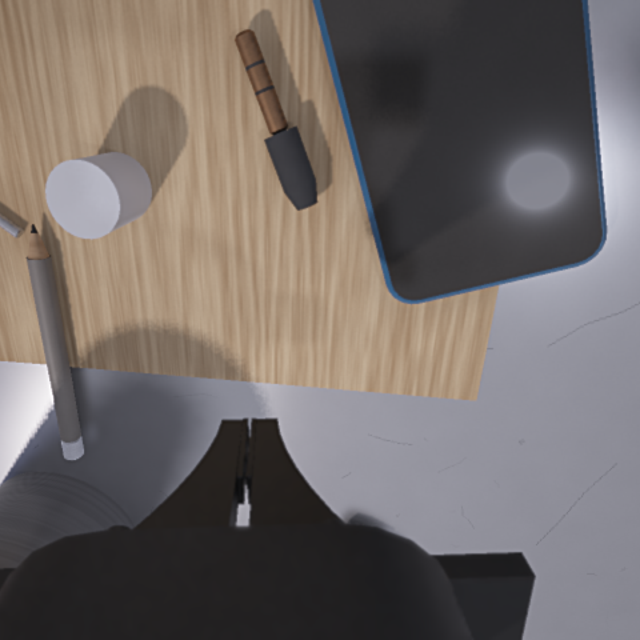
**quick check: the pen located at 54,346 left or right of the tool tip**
Left.

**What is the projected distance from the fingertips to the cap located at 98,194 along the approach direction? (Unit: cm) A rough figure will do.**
About 4 cm along the axis.

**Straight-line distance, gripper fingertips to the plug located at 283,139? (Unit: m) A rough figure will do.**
roughly 0.09 m

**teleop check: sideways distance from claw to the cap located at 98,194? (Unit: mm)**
48 mm to the left to line up with the cap located at 98,194.

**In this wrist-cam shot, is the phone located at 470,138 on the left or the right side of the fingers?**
Easy: right.

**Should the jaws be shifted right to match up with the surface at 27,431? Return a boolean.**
False

